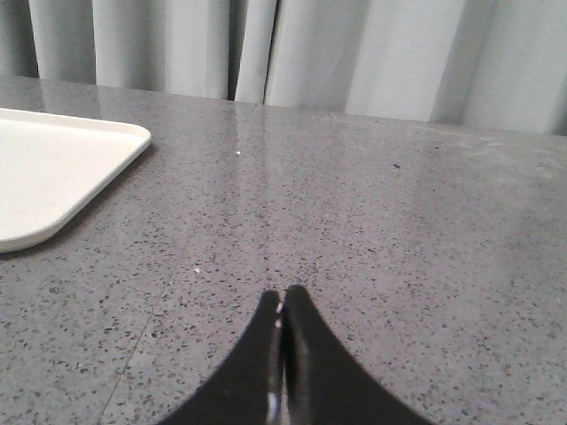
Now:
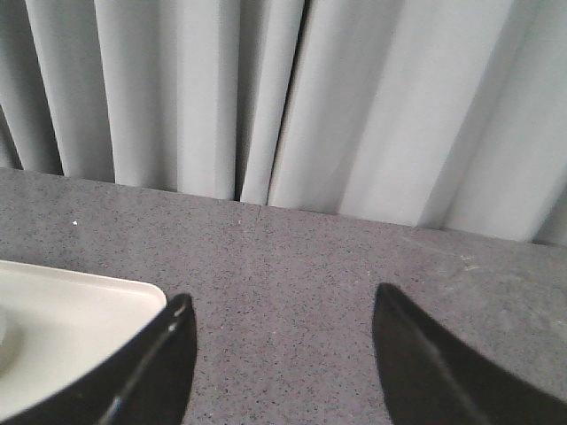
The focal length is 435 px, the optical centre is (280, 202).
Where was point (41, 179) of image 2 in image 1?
[15, 80]
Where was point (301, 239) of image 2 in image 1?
[304, 123]
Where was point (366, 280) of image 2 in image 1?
[380, 146]
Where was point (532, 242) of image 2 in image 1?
[554, 133]
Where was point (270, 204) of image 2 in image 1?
[267, 103]
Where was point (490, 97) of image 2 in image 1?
out of view
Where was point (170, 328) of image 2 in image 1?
on the gripper
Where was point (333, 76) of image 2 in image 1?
out of view
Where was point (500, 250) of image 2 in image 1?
[523, 136]
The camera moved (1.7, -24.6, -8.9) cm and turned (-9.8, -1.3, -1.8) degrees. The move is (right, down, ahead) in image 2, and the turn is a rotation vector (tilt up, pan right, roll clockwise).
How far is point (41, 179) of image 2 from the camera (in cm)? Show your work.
Match in image 1: (15, 80)
Lens distortion: small
Corrected for the turn = (15, 80) rotated by (9.8, 1.3, 1.8) degrees = (16, -12)
Shift in y = -12 − 179 = -191 px
Pixels from centre = -12 − 202 = -214 px
Depth = (focal length × move down − pixels from centre × move ahead) ÷ shift = (435 × (-24.6) − (-214) × (-8.9)) ÷ (-191) = (-10701 − 1904.6) ÷ (-191) = -12605.6 ÷ (-191) = 66.0 cm
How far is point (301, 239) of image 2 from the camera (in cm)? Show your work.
Match in image 1: (304, 123)
Lens distortion: small
Corrected for the turn = (304, 123) rotated by (9.8, 1.3, 1.8) degrees = (319, 44)
Shift in y = 44 − 239 = -195 px
Pixels from centre = 44 − 202 = -158 px
Depth = (focal length × move down − pixels from centre × move ahead) ÷ shift = (435 × (-24.6) − (-158) × (-8.9)) ÷ (-195) = (-10701 − 1406.2) ÷ (-195) = -12107.2 ÷ (-195) = 62.1 cm
